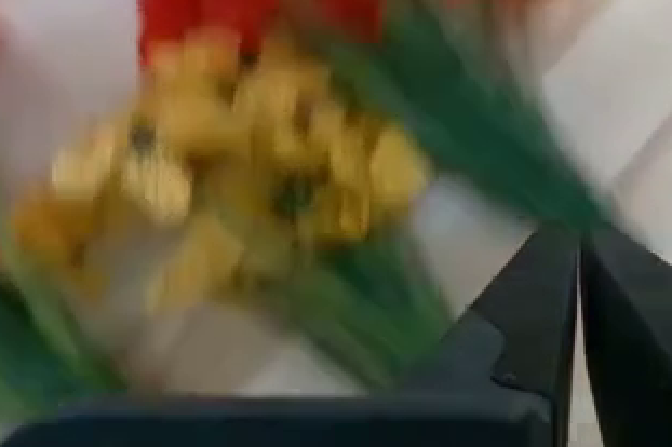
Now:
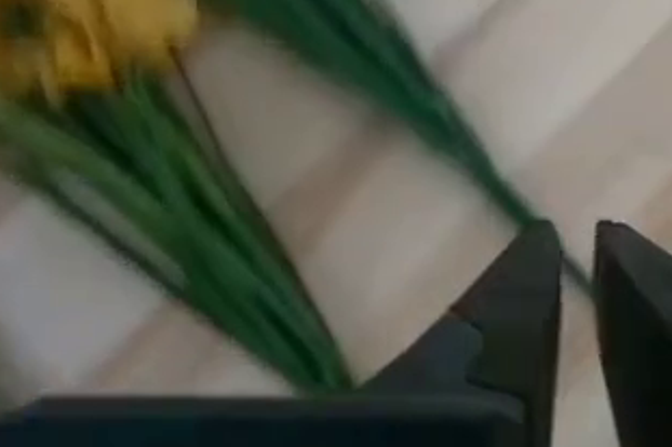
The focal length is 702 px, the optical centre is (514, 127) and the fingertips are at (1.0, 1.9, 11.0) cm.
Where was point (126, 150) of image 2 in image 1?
[372, 290]
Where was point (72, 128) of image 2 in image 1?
[328, 274]
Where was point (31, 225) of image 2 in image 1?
[292, 364]
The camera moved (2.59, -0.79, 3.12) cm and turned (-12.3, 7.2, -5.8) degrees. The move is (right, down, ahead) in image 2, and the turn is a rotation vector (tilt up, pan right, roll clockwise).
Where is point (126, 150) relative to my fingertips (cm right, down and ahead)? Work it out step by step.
In image 1: (372, 290)
Lens distortion: small
With the camera's turn undone = (372, 290) rotated by (12.3, -7.2, 5.8) degrees = (273, 120)
Shift in x = 273 - 126 = 147 px
Pixels from centre = 273 - 514 = -241 px
Depth = (focal length * move right - pixels from centre * move ahead) / shift = (702 * 2.59 - (-241) * 3.12) / 147 = (1818.18 - (-751.92)) / 147 = 2570.1 / 147 = 17.5 cm
Right of the camera = (x - centre x) * depth / focal length = (126 - 514) * 17.5 / 702 = -9.7 cm
Down from the camera = (y - centre y) * depth / focal length = (150 - 127) * 17.5 / 702 = 0.6 cm
From the fingertips = (right, down, depth) - fingertips = (-9.7, 0.6, 17.5) - (1.0, 1.9, 11.0) = (-10.7, -1.3, 6.5) cm
Between the fingers? no
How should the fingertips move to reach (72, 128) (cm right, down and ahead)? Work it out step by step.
In image 1: (328, 274)
Lens distortion: small
With the camera's turn undone = (328, 274) rotated by (12.3, -7.2, 5.8) degrees = (227, 100)
Shift in x = 227 - 72 = 155 px
Pixels from centre = 227 - 514 = -287 px
Depth = (focal length * move right - pixels from centre * move ahead) / shift = (702 * 2.59 - (-287) * 3.12) / 155 = (1818.18 - (-895.44)) / 155 = 2713.62 / 155 = 17.5 cm
Right of the camera = (x - centre x) * depth / focal length = (72 - 514) * 17.5 / 702 = -11.0 cm
Down from the camera = (y - centre y) * depth / focal length = (128 - 127) * 17.5 / 702 = 0.0 cm
From the fingertips = (right, down, depth) - fingertips = (-11.0, 0.0, 17.5) - (1.0, 1.9, 11.0) = (-12.0, -1.9, 6.5) cm
Between the fingers? no
